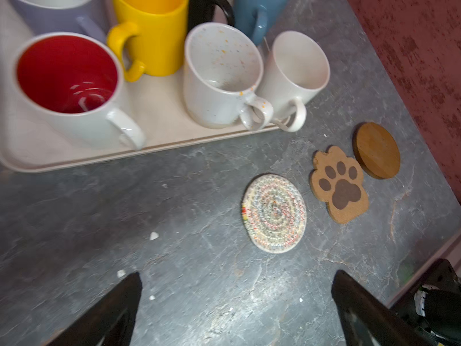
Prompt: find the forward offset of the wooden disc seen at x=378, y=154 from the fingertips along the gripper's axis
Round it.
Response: 0.29 m along the approach axis.

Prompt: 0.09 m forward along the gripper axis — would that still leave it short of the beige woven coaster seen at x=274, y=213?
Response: yep

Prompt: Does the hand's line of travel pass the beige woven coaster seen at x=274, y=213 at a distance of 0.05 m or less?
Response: nope

